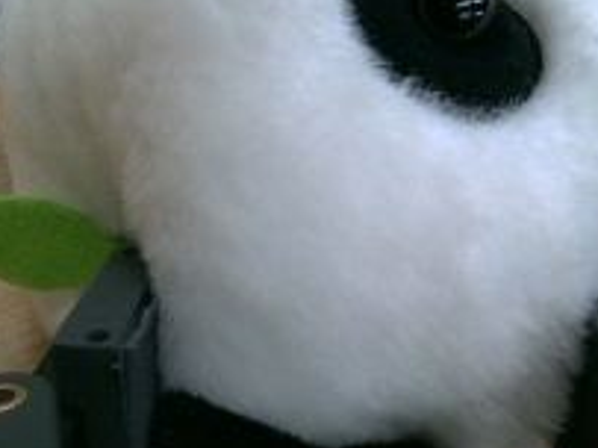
(1) does the surface at column 425, row 213 exceed 5 cm in distance from the camera
Solution: yep
(2) Camera-to-green felt leaf at column 10, row 237 range?
Solution: The green felt leaf at column 10, row 237 appears at a camera distance of 9.7 cm.
(3) Would you say the surface at column 478, row 178 lies more than 10 cm from where the camera is?
Solution: nope
(4) So how far away from us is the surface at column 407, row 142 in this picture?
Solution: The depth of the surface at column 407, row 142 is 8.4 cm.
(5) need distance the surface at column 478, row 178 to the surface at column 425, row 213
Solution: The surface at column 478, row 178 and the surface at column 425, row 213 sit about 0.8 cm from each other.
(6) What's the distance to the surface at column 343, row 16 from the camera position?
Solution: Looking through the camera, the surface at column 343, row 16 is about 8.4 cm away.
(7) Camera distance of the surface at column 346, row 219?
Solution: The image puts the surface at column 346, row 219 at a depth of 8.4 cm.
(8) What's the depth of the surface at column 540, row 278 in this frame?
Solution: From the lens, the surface at column 540, row 278 is about 8.5 cm away.
